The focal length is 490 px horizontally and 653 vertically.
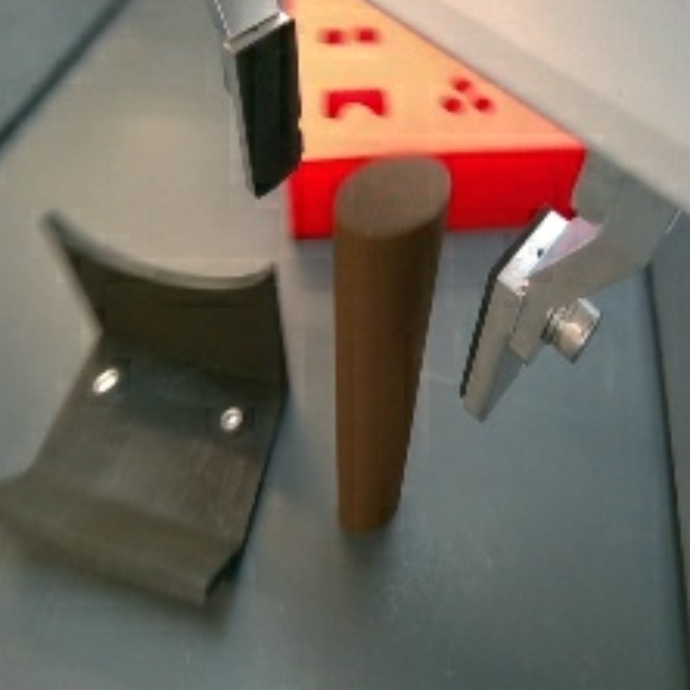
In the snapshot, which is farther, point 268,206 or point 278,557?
point 268,206

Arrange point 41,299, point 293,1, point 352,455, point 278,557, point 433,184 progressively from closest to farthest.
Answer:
1. point 433,184
2. point 352,455
3. point 278,557
4. point 41,299
5. point 293,1

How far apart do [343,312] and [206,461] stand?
137mm

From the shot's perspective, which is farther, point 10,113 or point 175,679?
point 10,113

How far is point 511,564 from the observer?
234 mm

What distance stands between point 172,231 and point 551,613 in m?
0.29

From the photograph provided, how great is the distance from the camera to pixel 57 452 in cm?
25.5

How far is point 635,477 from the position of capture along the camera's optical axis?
0.26 metres

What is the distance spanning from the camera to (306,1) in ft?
1.29

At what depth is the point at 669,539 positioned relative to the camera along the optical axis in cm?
24.0

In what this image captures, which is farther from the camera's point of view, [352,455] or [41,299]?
[41,299]

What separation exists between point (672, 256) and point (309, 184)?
0.23 m

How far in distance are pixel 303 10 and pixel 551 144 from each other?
0.21 metres

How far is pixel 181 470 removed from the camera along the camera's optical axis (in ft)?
0.82

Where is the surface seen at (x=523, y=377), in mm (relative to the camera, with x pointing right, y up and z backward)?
(105, -14, -284)

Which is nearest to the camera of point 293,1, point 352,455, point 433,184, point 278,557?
point 433,184

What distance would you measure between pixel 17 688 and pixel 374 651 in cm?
15.8

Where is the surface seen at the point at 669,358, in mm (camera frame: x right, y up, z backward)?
(189, -6, -280)

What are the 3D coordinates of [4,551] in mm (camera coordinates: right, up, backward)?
(-170, -77, -238)

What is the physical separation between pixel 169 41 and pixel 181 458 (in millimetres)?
345

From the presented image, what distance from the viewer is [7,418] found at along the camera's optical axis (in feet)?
0.90

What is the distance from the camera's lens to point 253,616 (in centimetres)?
22.4

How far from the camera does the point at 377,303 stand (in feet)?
0.46
